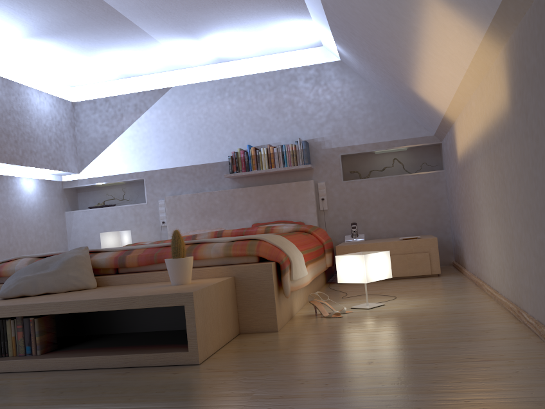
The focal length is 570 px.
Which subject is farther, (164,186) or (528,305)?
(164,186)

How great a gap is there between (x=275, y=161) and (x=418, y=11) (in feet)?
9.99

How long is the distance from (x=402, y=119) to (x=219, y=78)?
2.01 metres

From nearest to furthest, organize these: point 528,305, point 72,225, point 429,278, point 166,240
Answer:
point 528,305 < point 429,278 < point 166,240 < point 72,225

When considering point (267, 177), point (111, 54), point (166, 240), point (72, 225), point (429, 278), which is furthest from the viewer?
point (72, 225)

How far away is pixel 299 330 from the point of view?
294cm

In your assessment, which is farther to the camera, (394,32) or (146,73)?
(146,73)

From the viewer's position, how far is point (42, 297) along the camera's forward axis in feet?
9.25

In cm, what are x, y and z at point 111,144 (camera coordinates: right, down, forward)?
(-183, -68, 648)

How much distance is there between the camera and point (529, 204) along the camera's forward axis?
234cm

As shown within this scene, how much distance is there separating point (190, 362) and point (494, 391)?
1.23 metres

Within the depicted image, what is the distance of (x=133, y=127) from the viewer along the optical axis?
643cm

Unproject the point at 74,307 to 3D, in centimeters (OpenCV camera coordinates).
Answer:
(-88, 45, 250)

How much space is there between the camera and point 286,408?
1.70 metres

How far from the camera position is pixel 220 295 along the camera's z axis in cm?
275

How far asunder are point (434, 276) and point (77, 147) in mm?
4207

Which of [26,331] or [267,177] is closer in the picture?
[26,331]

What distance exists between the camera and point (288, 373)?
2.11 metres

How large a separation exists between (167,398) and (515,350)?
1.28m

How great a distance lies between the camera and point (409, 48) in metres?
3.67

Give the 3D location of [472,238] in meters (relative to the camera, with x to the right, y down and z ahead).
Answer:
(1.46, 0.25, 4.20)

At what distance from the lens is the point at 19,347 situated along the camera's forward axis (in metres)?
2.63

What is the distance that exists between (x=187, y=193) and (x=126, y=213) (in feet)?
2.53
